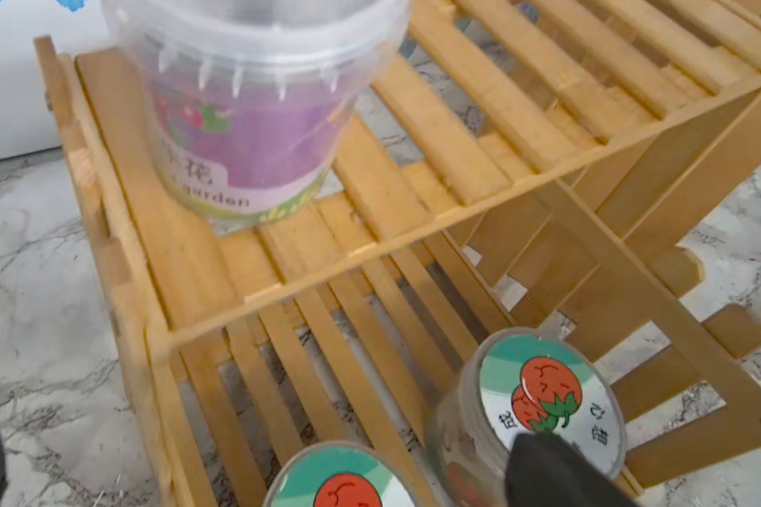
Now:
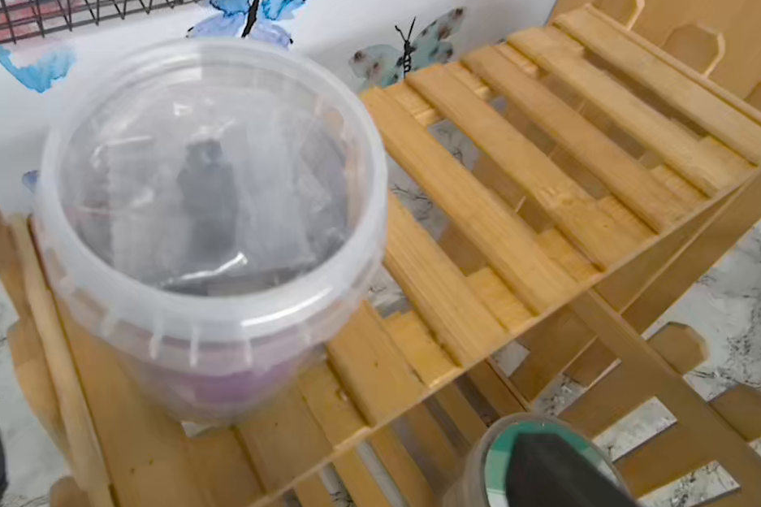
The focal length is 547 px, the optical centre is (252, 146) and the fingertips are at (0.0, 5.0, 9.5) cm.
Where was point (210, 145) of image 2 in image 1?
out of view
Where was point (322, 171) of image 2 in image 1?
out of view
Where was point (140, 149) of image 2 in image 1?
out of view
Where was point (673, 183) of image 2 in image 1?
[681, 80]
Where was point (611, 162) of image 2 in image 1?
[622, 56]
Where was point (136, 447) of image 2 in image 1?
[170, 235]
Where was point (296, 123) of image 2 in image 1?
out of view
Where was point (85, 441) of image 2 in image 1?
[124, 225]
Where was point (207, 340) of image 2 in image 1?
[249, 73]
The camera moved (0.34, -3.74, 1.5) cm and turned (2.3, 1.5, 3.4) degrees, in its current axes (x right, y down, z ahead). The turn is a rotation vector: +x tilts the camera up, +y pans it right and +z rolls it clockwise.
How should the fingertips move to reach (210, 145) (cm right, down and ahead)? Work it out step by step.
Match in image 1: out of view, so can't triangulate
Estimated depth: about 10.9 cm
Right of the camera = (x - centre x) * depth / focal length = (210 - 252) * 10.9 / 547 = -0.8 cm
Down from the camera = (y - centre y) * depth / focal length = (145 - 146) * 10.9 / 547 = 0.0 cm
From the fingertips = (right, down, depth) - fingertips = (-0.8, 0.0, 10.9) - (0.0, 5.0, 9.5) = (-0.8, -5.0, 1.4) cm
Between the fingers? no
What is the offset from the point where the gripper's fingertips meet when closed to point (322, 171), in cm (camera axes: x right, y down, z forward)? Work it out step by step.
Match in image 1: out of view, so can't triangulate
Estimated depth: about 10.9 cm
Right of the camera = (x - centre x) * depth / focal length = (322 - 252) * 10.9 / 547 = 1.4 cm
Down from the camera = (y - centre y) * depth / focal length = (171 - 146) * 10.9 / 547 = 0.5 cm
From the fingertips = (right, down, depth) - fingertips = (1.4, 0.5, 10.9) - (0.0, 5.0, 9.5) = (1.4, -4.5, 1.4) cm
Between the fingers? no
